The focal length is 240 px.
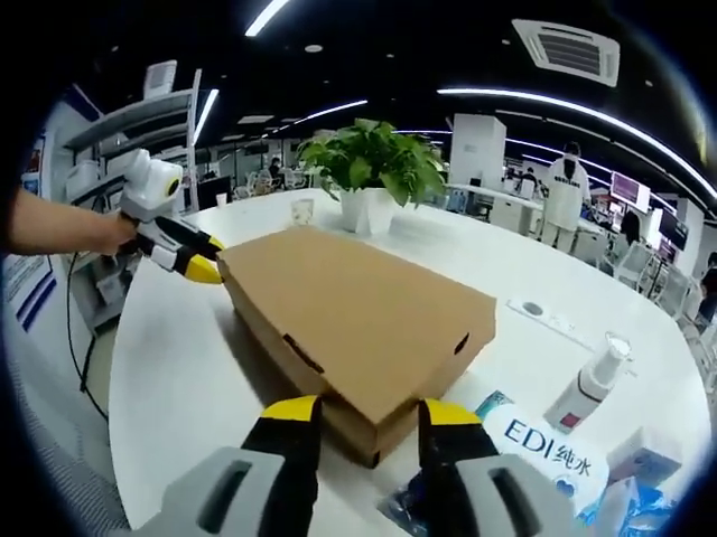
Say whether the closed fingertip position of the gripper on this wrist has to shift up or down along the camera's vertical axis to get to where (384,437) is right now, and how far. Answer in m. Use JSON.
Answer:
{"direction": "down", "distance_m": 0.021}

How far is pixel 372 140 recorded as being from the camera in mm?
475

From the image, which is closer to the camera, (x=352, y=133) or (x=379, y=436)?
(x=379, y=436)

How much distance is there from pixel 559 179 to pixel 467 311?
270.9cm

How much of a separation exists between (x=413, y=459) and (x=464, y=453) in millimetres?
117

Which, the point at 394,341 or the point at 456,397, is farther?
the point at 456,397

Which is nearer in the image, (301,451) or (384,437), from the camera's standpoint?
(301,451)

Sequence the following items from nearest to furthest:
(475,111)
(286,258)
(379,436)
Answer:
(379,436)
(286,258)
(475,111)

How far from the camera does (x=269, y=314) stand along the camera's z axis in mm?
149

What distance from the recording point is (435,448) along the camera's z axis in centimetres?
6.7

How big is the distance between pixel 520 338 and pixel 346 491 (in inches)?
11.05

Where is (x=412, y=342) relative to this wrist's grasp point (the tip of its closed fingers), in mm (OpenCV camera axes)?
(13, -26, 1)

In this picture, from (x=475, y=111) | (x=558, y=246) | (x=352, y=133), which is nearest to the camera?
(x=352, y=133)

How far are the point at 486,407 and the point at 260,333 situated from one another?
0.182 metres

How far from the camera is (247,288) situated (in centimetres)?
17.9

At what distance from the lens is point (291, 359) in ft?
0.441

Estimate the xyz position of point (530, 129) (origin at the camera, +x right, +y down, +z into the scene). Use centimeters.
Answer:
(393.2, -394.7, 375.7)

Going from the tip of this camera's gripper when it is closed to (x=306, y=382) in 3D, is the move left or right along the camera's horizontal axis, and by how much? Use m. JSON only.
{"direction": "left", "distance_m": 0.049}

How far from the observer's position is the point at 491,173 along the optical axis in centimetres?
421.9

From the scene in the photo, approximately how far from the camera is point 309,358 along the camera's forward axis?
0.118 metres

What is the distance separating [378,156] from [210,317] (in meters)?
0.481

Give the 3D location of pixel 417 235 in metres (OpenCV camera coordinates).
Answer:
(0.132, -0.151, 0.634)

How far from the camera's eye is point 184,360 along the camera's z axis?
213 millimetres

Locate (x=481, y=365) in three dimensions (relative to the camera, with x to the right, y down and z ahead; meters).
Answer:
(0.126, 0.085, 0.237)

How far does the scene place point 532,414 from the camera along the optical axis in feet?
0.383

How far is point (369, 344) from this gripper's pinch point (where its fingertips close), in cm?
2.8

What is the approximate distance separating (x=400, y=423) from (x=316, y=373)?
0.052m
